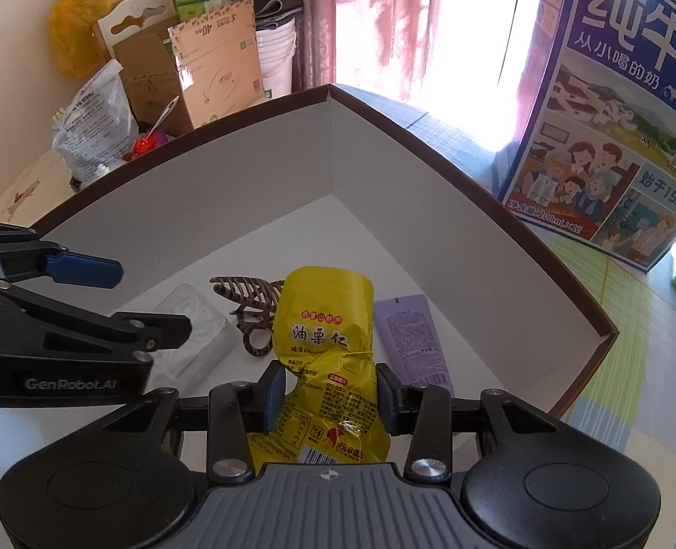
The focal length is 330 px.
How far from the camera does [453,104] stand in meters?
1.19

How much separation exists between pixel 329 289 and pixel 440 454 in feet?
0.29

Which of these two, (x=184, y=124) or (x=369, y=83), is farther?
(x=369, y=83)

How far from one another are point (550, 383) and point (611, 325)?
45 mm

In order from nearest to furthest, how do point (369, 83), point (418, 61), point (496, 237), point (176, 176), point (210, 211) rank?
point (496, 237), point (176, 176), point (210, 211), point (418, 61), point (369, 83)

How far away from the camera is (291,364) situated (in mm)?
132

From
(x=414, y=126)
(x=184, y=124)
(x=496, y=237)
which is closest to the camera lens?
(x=496, y=237)

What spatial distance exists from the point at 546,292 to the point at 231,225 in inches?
9.41

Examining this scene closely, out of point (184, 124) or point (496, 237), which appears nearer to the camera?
point (496, 237)

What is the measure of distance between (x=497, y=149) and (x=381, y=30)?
107.2 cm

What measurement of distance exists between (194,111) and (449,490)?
1.05m

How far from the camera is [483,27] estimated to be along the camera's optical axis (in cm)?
90.9

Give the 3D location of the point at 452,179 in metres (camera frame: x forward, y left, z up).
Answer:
(0.178, -0.064, 0.053)

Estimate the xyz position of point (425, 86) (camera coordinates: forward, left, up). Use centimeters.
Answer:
(116.8, -34.9, 74.8)

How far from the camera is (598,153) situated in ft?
0.70

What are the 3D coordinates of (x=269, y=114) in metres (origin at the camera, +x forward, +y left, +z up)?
(0.218, 0.048, 0.114)

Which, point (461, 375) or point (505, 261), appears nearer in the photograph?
point (505, 261)

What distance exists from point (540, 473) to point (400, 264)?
0.23m

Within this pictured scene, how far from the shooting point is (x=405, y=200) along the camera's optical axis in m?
0.23

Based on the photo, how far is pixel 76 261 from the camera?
0.514ft

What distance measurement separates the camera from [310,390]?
120 millimetres

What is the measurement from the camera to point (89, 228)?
18.8cm

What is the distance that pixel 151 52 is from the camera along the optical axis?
674mm
